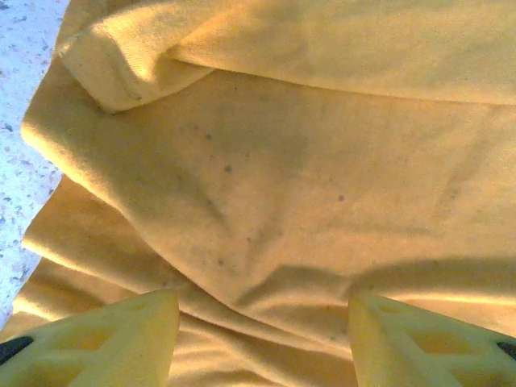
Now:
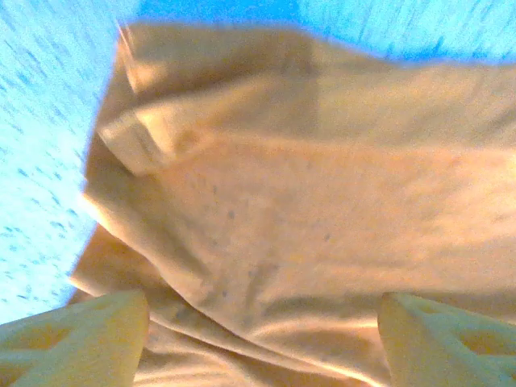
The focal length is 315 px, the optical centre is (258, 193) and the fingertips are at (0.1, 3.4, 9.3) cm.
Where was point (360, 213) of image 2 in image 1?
[380, 170]
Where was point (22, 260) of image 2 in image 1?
out of view
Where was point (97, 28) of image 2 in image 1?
out of view
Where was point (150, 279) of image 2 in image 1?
[128, 243]
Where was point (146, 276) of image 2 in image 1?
[123, 239]
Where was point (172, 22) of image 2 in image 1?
out of view
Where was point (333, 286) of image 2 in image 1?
[344, 255]
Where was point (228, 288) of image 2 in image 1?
[225, 256]
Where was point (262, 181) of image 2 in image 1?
[267, 127]
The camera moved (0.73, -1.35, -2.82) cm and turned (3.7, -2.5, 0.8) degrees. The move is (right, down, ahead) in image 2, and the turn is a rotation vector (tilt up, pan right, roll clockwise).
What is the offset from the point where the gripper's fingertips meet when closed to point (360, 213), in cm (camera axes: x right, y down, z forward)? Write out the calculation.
In image 1: (380, 170)
Lens distortion: small
With the camera's turn undone = (380, 170) rotated by (-3.7, 2.5, -0.8) degrees = (396, 188)
Parallax in x = 396 - 360 = 36 px
Pixels from centre = 396 - 258 = 138 px
Depth = (focal length × move right - pixels from centre × move ahead) / parallax = (315 × 0.73 - 138 × (-2.82)) / 36 = (229.95 - (-389.16)) / 36 = 619.11 / 36 = 17.2 cm
Right of the camera = (x - centre x) × depth / focal length = (360 - 258) × 17.2 / 315 = 5.6 cm
Down from the camera = (y - centre y) × depth / focal length = (213 - 193) × 17.2 / 315 = 1.1 cm
Offset = (right, down, depth) - fingertips = (5.6, 1.1, 17.2) - (0.1, 3.4, 9.3) = (5.5, -2.3, 7.9) cm
Between the fingers? no
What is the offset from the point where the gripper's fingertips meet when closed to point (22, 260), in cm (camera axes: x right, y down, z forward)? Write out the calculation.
In image 1: out of view, so can't triangulate
Depth by eye ≈ 16.4 cm
Right of the camera = (x - centre x) × depth / focal length = (22 - 258) × 16.4 / 315 = -12.3 cm
Down from the camera = (y - centre y) × depth / focal length = (260 - 193) × 16.4 / 315 = 3.5 cm
Offset = (right, down, depth) - fingertips = (-12.3, 3.5, 16.4) - (0.1, 3.4, 9.3) = (-12.4, 0.1, 7.1) cm
Between the fingers? no
